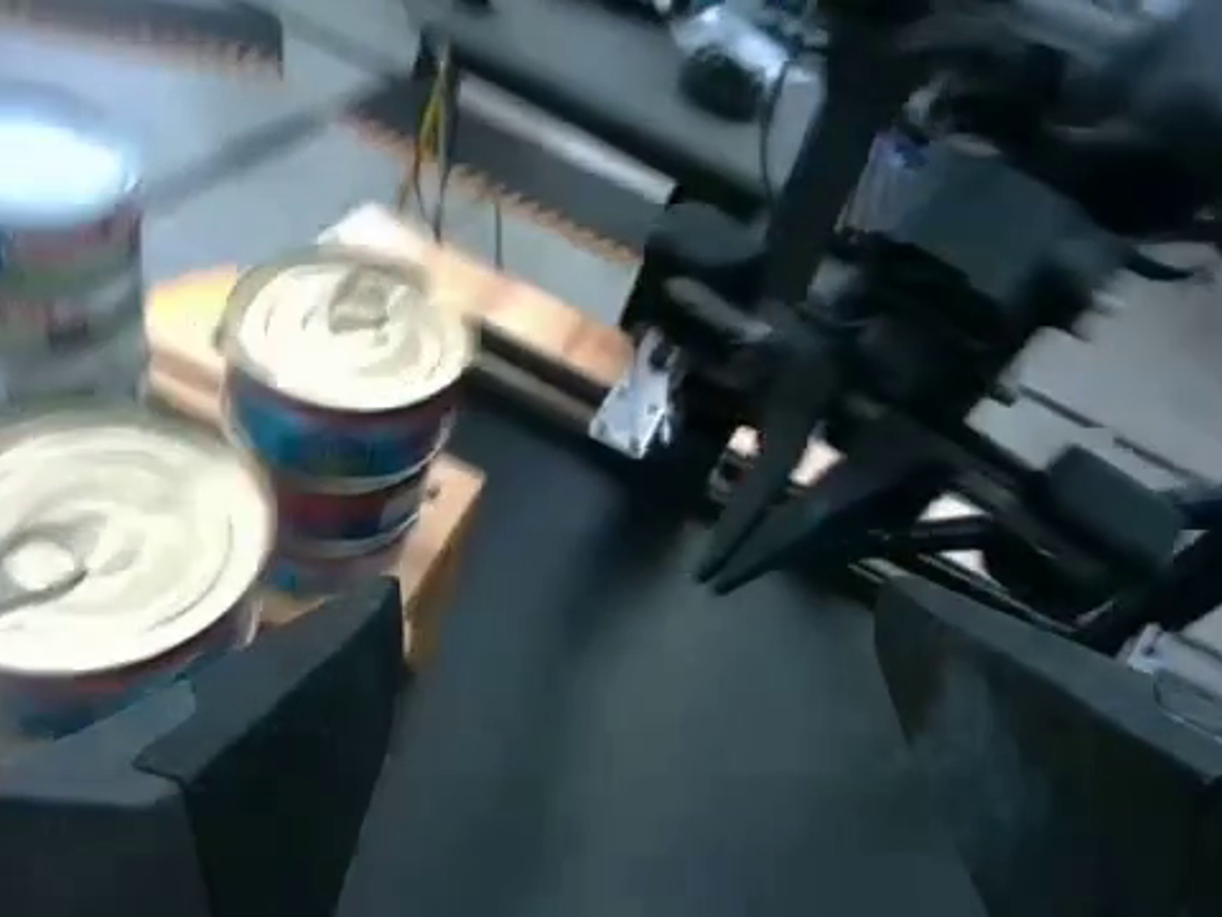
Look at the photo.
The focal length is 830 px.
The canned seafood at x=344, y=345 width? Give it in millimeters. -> About 77 mm.
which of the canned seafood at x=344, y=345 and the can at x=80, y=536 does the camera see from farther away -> The canned seafood.
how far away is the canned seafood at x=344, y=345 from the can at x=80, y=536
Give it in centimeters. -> About 10.7 cm.
